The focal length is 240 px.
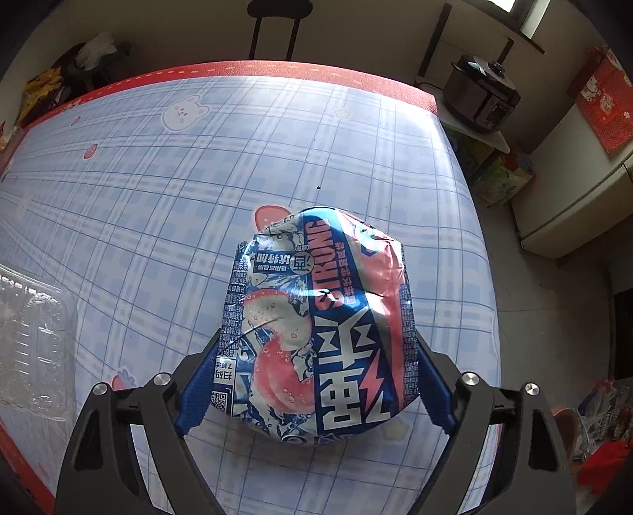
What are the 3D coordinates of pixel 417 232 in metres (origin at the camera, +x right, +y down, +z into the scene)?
(0.067, -0.020, 0.149)

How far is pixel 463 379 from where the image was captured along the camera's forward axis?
0.067m

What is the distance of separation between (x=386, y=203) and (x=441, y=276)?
0.062 meters

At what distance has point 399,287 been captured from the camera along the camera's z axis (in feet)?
0.344

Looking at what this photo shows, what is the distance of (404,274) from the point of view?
10.9cm

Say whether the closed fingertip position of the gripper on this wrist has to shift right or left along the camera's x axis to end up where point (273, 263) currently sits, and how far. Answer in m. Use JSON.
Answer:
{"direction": "left", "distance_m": 0.021}

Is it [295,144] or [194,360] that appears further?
[295,144]

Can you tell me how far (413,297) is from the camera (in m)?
0.134

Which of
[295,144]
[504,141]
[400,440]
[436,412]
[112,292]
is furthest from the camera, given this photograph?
[504,141]

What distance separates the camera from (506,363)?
32.46 inches

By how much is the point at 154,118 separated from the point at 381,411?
12.37 inches

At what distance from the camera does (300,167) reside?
6.61 inches

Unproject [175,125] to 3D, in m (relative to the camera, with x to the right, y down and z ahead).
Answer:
(-0.137, -0.135, 0.182)

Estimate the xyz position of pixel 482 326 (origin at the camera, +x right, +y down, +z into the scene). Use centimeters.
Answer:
(10.1, 3.8, 11.9)

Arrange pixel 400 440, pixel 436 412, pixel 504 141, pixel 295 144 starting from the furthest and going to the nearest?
pixel 504 141 > pixel 295 144 > pixel 400 440 > pixel 436 412

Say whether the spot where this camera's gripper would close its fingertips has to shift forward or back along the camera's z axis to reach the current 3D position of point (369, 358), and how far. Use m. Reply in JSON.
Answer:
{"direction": "back", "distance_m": 0.037}

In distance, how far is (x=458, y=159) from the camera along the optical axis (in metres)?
1.067

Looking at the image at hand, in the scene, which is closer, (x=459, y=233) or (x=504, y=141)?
(x=459, y=233)

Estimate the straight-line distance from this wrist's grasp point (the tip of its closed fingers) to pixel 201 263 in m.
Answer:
0.081

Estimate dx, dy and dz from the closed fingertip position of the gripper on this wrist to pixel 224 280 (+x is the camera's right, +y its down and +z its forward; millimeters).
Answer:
(-55, -26, 9)

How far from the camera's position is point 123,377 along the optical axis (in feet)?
0.362

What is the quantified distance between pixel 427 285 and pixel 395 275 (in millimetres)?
41

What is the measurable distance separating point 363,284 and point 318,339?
31mm

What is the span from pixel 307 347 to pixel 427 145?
7.68 inches

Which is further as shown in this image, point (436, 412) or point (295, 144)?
point (295, 144)

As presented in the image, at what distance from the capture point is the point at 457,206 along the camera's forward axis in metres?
0.157
